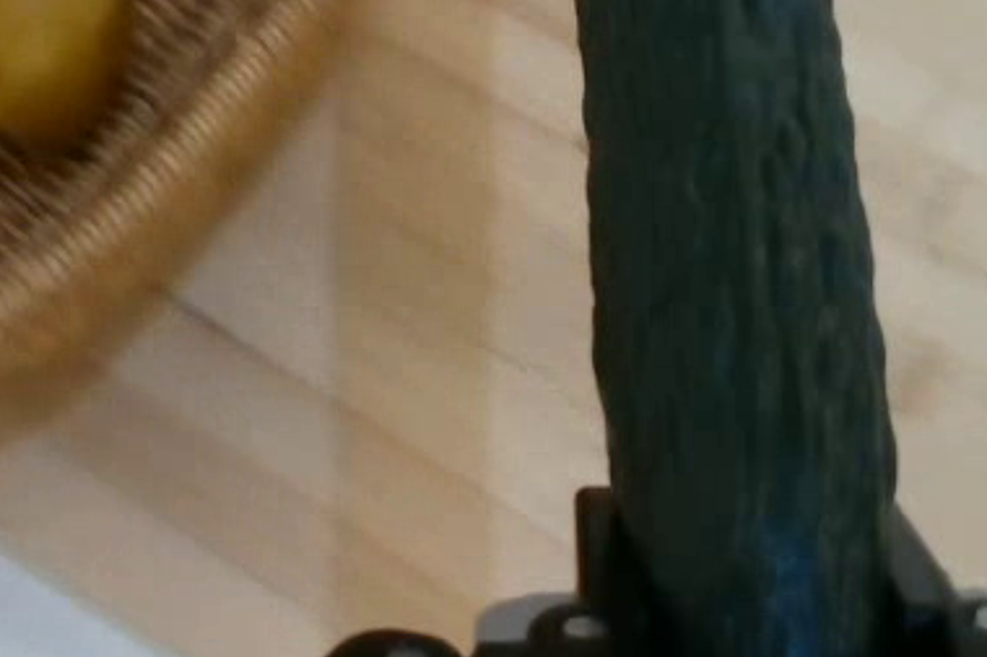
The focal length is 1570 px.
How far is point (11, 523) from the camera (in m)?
0.381
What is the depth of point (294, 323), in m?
0.391
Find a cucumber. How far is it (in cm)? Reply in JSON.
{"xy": [731, 242], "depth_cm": 14.4}
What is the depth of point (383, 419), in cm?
38.2
